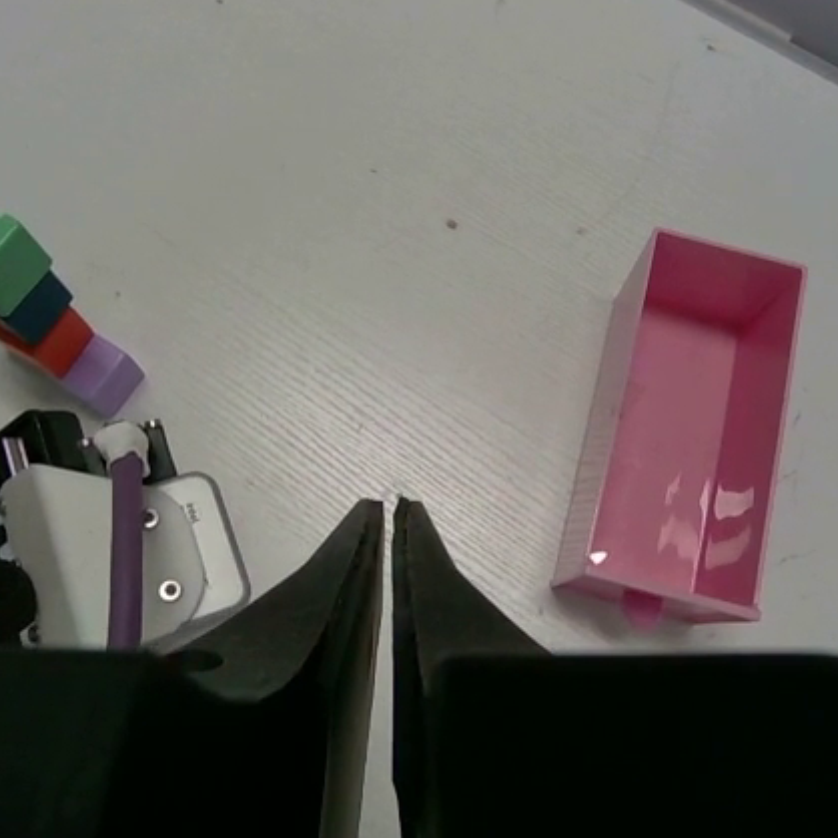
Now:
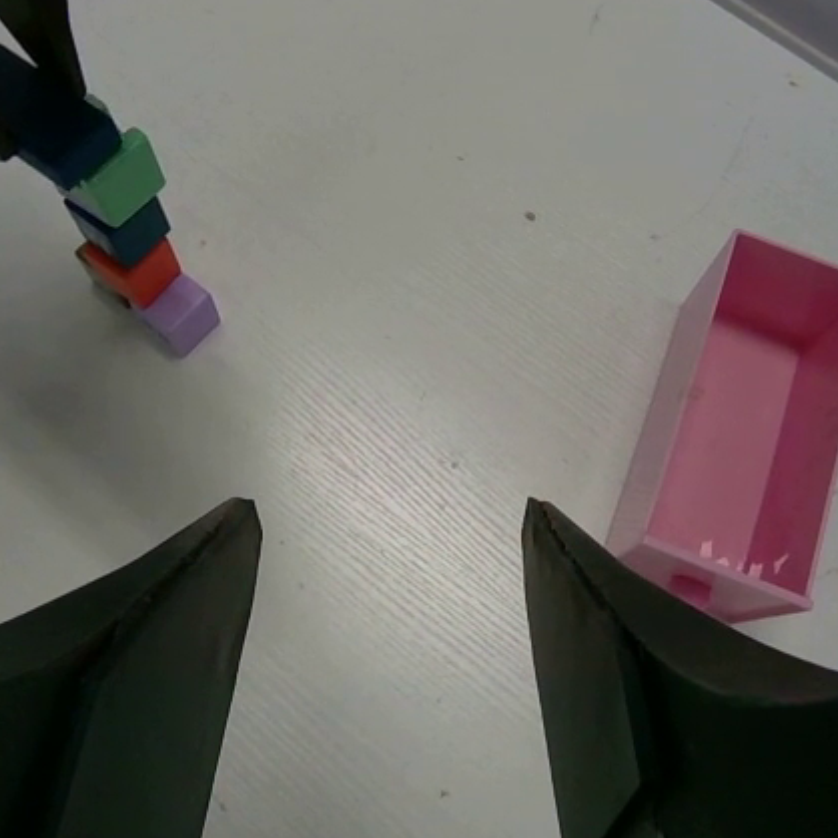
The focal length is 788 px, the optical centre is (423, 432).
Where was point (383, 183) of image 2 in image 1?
[296, 207]
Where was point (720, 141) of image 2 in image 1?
[640, 119]
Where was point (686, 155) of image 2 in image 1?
[606, 138]
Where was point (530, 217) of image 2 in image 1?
[451, 225]
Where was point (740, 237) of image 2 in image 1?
[661, 235]
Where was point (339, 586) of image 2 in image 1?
hidden
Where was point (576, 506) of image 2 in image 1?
[525, 521]
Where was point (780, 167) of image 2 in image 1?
[704, 139]
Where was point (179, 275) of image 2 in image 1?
[92, 338]
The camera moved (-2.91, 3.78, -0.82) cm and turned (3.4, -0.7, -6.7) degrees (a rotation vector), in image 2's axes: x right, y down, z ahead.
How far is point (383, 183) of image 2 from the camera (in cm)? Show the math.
Match in image 1: (296, 207)
Lens distortion: small
Without the rotation = (296, 207) rotated by (-3.4, 0.7, 6.7) degrees = (332, 245)
Shift in y = 245 − 183 = 62 px
Pixels from centre = 245 − 432 = -187 px
Depth = (focal length × move down − pixels from centre × move ahead) / shift = (788 × 3.78 − (-187) × (-0.82)) / 62 = (2978.64 − 153.34) / 62 = 2825.3 / 62 = 45.6 cm
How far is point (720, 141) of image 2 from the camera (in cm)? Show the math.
Match in image 1: (640, 119)
Lens distortion: small
Without the rotation = (640, 119) rotated by (-3.4, 0.7, 6.7) degrees = (678, 198)
Shift in y = 198 − 141 = 57 px
Pixels from centre = 198 − 432 = -234 px
Depth = (focal length × move down − pixels from centre × move ahead) / shift = (788 × 3.78 − (-234) × (-0.82)) / 57 = (2978.64 − 191.88) / 57 = 2786.76 / 57 = 48.9 cm
